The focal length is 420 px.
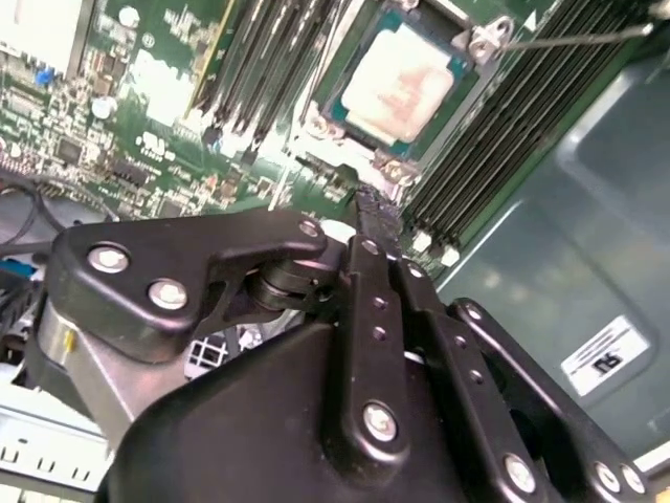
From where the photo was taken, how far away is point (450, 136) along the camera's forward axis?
0.710 feet

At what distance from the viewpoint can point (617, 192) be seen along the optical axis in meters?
0.18

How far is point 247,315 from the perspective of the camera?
0.11 m

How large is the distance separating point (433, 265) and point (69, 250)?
22.2 centimetres

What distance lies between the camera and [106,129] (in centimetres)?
21.2

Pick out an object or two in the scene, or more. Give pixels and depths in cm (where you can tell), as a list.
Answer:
- cpu (403, 88): 19.6 cm
- thin wire lever (565, 40)

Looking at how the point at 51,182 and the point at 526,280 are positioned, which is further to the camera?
the point at 51,182

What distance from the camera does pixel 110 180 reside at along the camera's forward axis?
228mm

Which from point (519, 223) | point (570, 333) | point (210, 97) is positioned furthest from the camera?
point (519, 223)

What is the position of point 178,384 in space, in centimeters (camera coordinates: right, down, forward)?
(-2.6, 2.2, 6.9)

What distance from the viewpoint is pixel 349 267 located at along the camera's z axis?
105mm

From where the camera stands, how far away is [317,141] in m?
0.21

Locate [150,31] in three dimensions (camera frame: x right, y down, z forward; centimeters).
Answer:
(-8.4, -10.0, 18.8)

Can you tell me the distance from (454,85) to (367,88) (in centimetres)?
4.2

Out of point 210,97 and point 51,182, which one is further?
point 51,182

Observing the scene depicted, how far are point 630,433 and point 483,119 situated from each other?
0.15 m

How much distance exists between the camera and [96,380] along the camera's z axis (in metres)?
0.07

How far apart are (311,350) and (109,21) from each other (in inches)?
7.42
